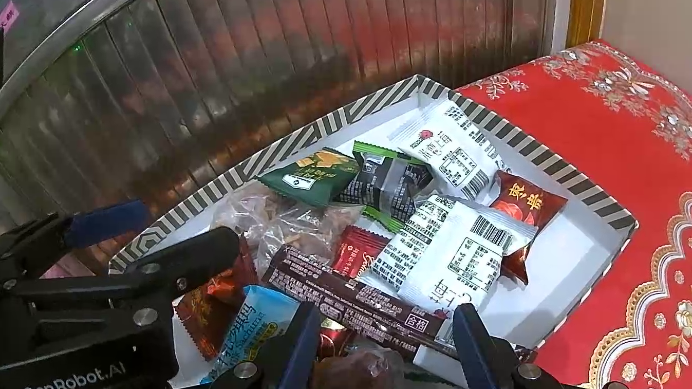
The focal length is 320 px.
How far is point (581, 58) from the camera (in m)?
0.35
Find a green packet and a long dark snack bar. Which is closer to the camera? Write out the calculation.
Green packet: pixel (313, 179), depth ~ 19.5 cm
Long dark snack bar: pixel (398, 325), depth ~ 13.2 cm
Depths: 13.2 < 19.5
Answer: long dark snack bar
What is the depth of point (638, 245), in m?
0.18
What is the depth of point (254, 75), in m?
0.24
